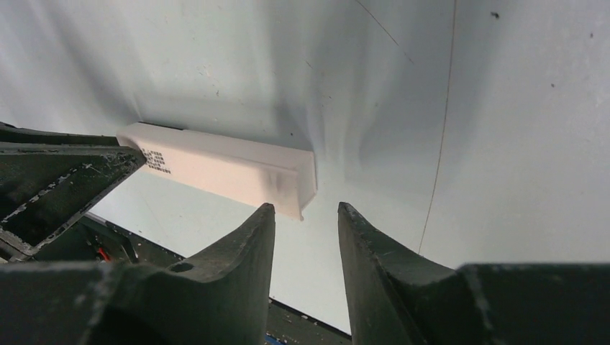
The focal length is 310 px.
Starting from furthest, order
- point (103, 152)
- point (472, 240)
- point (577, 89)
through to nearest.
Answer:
point (103, 152) > point (472, 240) > point (577, 89)

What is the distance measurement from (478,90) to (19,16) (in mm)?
345

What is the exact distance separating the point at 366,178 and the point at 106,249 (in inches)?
15.82

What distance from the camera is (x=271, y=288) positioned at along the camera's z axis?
25.7cm

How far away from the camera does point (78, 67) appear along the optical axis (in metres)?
0.246

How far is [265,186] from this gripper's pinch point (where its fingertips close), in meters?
0.027

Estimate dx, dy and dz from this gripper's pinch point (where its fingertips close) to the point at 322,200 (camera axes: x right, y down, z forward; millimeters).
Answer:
(9, -2, 30)

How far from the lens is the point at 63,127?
0.313m

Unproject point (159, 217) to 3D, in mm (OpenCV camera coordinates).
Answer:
(-145, 43, 301)

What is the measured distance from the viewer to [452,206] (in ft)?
0.461

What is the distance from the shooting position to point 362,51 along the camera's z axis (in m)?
0.128

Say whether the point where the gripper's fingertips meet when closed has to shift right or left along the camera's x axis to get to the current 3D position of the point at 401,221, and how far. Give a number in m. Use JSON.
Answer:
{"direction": "right", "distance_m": 0.049}

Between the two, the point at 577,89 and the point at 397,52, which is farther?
the point at 397,52

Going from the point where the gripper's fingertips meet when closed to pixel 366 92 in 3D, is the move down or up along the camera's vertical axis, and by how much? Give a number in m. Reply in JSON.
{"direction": "up", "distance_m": 0.053}

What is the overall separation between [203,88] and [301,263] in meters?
0.133

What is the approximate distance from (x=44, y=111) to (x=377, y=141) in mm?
358

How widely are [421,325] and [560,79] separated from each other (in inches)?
3.87

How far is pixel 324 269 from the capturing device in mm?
211

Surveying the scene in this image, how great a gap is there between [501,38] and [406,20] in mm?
33

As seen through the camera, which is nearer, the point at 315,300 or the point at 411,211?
the point at 411,211

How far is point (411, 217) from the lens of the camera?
0.508 feet

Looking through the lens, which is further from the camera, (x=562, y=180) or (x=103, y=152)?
(x=103, y=152)

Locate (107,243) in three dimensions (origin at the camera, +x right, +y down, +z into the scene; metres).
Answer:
(-0.259, 0.090, 0.396)

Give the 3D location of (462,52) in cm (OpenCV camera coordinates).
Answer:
(5.6, -4.4, 11.0)

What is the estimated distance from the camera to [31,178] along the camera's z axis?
0.177 m

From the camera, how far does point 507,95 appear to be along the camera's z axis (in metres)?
0.109

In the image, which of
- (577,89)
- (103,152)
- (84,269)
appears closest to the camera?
(84,269)
